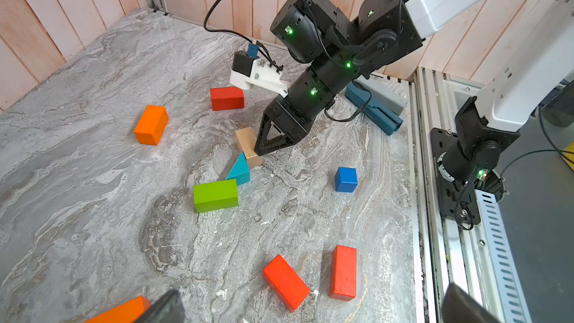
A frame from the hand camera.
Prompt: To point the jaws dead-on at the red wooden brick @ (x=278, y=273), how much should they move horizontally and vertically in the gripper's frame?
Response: left: 4.3 cm, down: 19.6 cm

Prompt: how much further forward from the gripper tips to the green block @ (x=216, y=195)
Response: 24.4 cm

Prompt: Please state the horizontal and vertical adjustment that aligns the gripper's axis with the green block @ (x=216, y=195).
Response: left: 13.7 cm, down: 13.9 cm

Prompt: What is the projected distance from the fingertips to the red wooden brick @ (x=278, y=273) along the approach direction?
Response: 16.7 cm

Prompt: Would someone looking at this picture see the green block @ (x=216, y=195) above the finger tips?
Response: yes

